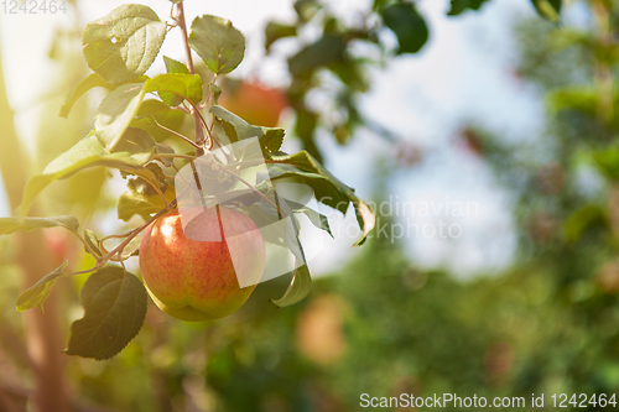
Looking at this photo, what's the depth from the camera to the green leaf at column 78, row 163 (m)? That's 0.282 metres.
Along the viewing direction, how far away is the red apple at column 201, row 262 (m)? Roughly 0.379 metres.
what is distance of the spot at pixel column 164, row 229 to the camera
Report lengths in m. Roughly 0.381 metres.
